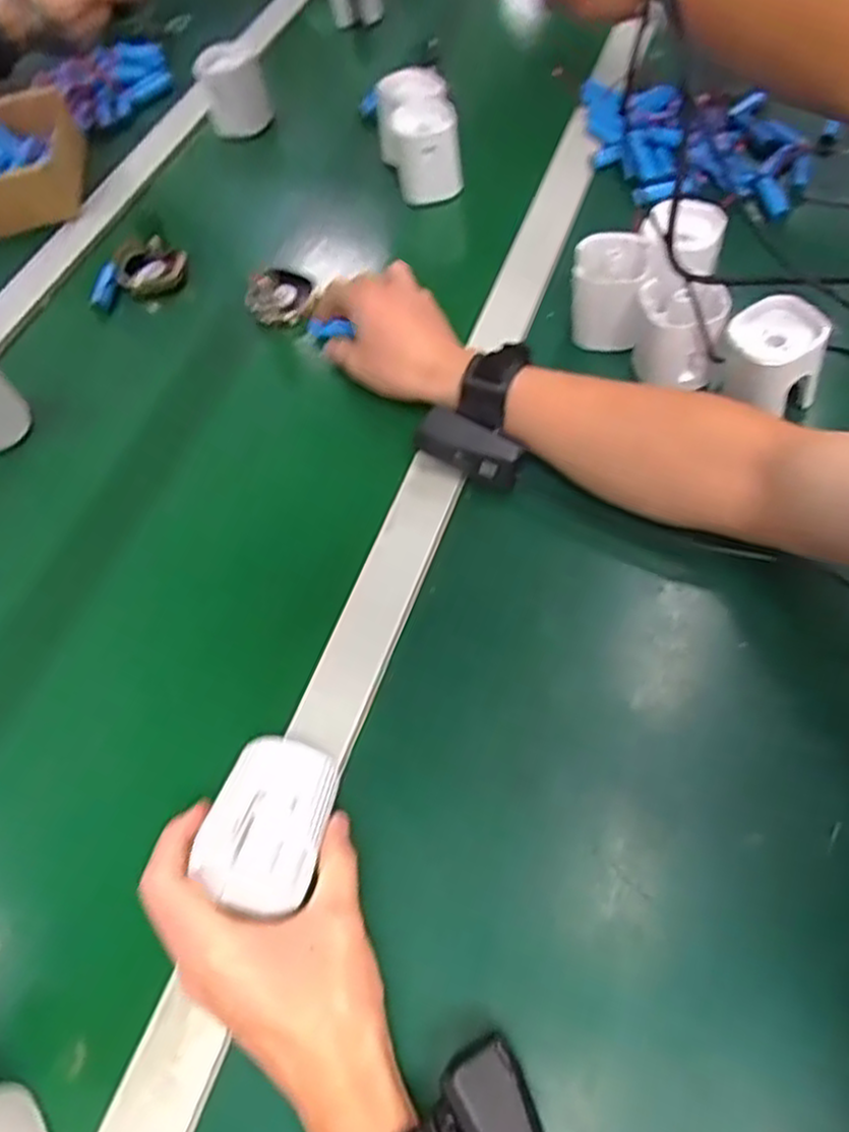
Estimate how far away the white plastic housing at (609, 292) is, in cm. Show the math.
Endpoints: (609, 231), (609, 353)
True size ≈ 9.3 cm
Apparent size = 353 - 231 = 122 px
Focal length ≈ 740 px
Distance from the camera = focal length × true size / apparent size = 740 × 9.3 / 122 = 56.4 cm
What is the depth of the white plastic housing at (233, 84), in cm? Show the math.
Endpoints: (218, 43), (250, 138)
True size ≈ 10.7 cm
Apparent size = √((250 - 218)² + (138 - 43)²) = 100 px
Distance from the camera = focal length × true size / apparent size = 740 × 10.7 / 100 = 79.2 cm
